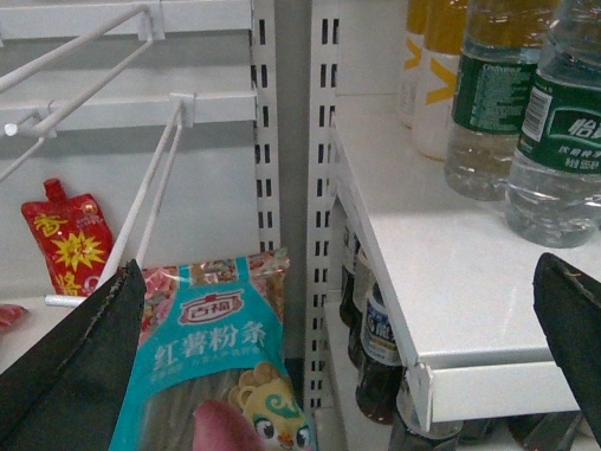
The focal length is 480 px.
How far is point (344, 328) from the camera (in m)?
0.658
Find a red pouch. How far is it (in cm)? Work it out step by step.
Position in the image: (71, 231)
Endpoints: (40, 249), (104, 221)
Size in pixels = √((104 − 40)² + (249 − 221)²) = 70 px
True size ≈ 8.7 cm
Depth = focal length × true size / size in pixels = 480 × 8.7 / 70 = 59.7 cm
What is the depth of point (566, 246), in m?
0.333
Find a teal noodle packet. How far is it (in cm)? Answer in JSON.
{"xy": [209, 388], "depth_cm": 46.0}
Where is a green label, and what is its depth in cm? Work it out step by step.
Position in the image: (493, 90)
Endpoints: (488, 131), (498, 63)
Size in pixels = √((498 − 488)² + (131 − 63)²) = 69 px
True size ≈ 5.1 cm
Depth = focal length × true size / size in pixels = 480 × 5.1 / 69 = 35.5 cm
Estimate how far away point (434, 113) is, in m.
0.425
